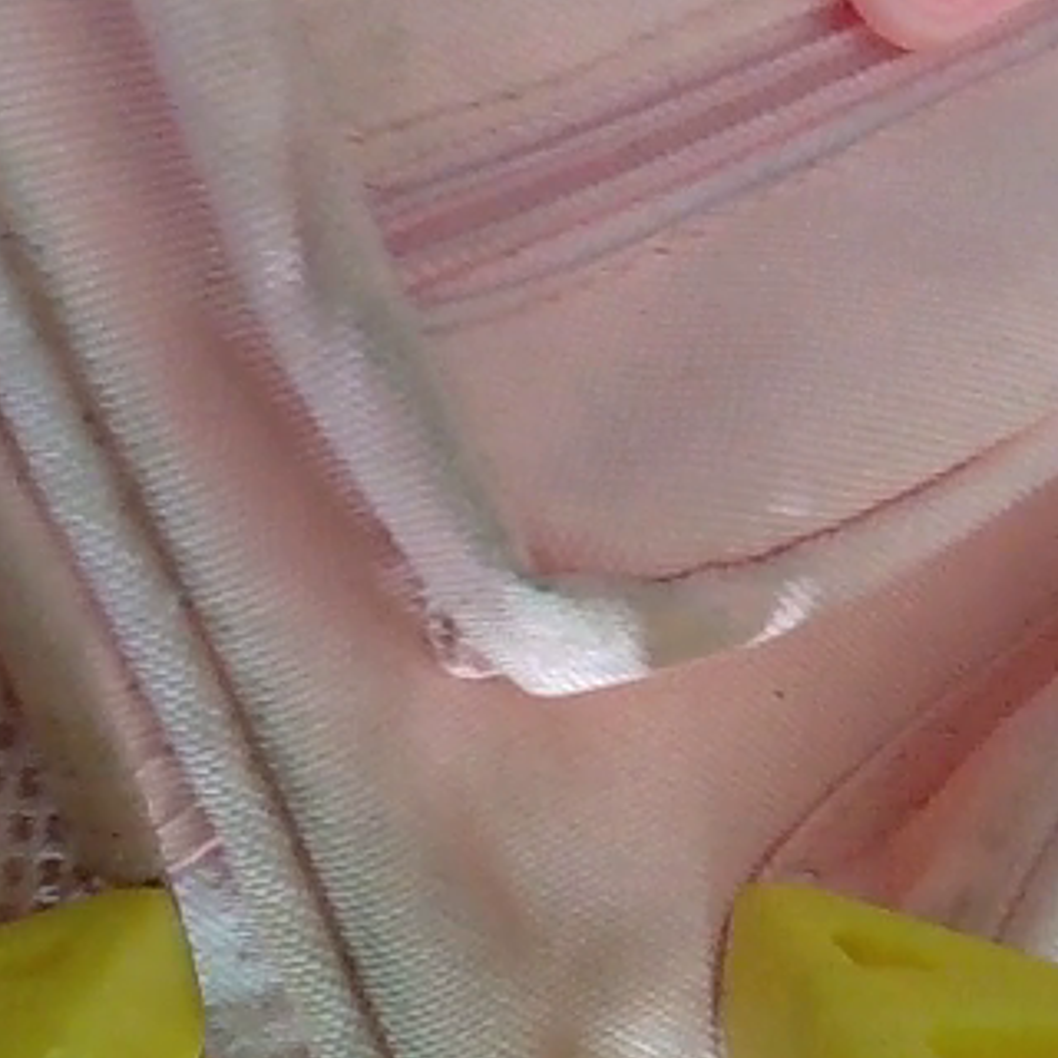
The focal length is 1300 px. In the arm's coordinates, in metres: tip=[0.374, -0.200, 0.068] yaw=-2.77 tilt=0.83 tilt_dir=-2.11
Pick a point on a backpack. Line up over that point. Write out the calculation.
Backpack: at (487, 772)
Where the gripper would land: (442, 947)
Gap right in the image ≈ 0.006 m
Gap up in the image ≈ 0.012 m
Image right, in the arm's axes = (cos(yaw), sin(yaw)) = (cos(-2.77), sin(-2.77)) = (-0.932, -0.363)
Image up, in the arm's axes = (-sin(yaw), cos(yaw)) = (0.363, -0.932)
Move = gap right × image right + gap up × image up = 0.006 × (-0.932, -0.363) + 0.012 × (0.363, -0.932) = (-0.001, -0.013) m
Goal = tip + move = (0.374, -0.200) + (-0.001, -0.013) = (0.373, -0.213) m
Distance to move = √((-0.001)² + (-0.013)²) = 0.013 m
Lined up before the move (within 0.02 m)? 0.013 < 0.02, so yes
